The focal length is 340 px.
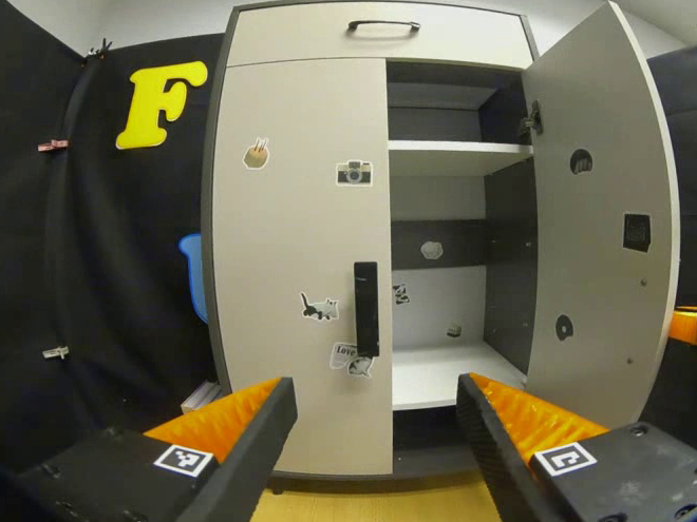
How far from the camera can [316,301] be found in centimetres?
47.3

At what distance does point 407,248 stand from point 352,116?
401mm

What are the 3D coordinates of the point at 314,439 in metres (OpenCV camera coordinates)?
(-0.068, 0.353, 0.518)

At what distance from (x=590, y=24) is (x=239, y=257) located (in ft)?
1.899

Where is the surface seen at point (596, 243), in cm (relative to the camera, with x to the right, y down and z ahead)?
(28.5, -1.6, 32.1)

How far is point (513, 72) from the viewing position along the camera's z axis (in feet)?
1.437

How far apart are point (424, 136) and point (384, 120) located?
1.092 feet

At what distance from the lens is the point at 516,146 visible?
1.549ft

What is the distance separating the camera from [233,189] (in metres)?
0.454

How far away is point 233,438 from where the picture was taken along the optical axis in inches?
3.99

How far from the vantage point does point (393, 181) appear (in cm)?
73.8

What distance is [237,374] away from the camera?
0.492 meters

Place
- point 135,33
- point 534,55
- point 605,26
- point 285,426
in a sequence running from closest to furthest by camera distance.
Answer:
point 285,426 → point 605,26 → point 534,55 → point 135,33

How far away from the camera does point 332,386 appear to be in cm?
49.5

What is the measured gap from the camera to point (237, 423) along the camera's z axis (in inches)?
4.43

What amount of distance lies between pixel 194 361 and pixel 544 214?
3.258ft

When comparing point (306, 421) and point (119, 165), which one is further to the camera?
point (119, 165)

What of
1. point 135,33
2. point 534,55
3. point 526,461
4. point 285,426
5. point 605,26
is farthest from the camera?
point 135,33

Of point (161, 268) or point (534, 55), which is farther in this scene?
point (161, 268)

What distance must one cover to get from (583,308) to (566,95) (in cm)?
31.6

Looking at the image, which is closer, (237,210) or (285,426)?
(285,426)

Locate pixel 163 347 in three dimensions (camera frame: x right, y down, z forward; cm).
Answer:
(-56.5, 31.1, 90.1)

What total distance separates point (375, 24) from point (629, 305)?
57.7 cm
